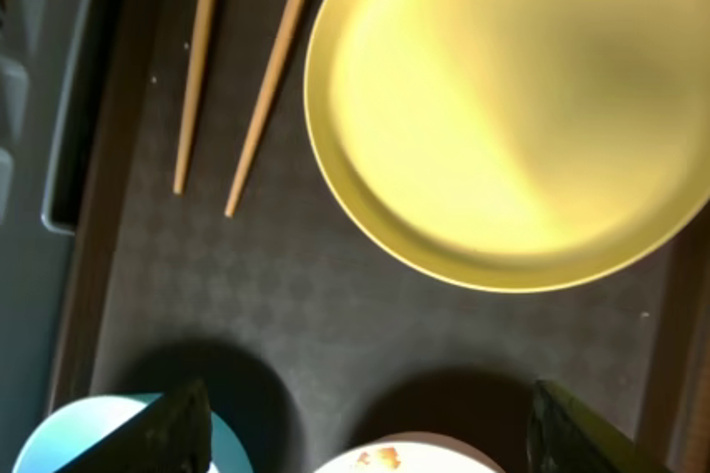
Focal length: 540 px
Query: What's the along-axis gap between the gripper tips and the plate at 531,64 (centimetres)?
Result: 18.5 cm along the approach axis.
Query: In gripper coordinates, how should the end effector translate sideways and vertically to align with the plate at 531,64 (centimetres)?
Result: It's 7.6 cm to the right and 3.7 cm up in the gripper's frame.
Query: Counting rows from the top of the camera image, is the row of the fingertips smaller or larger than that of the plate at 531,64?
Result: The row number is larger for the fingertips.
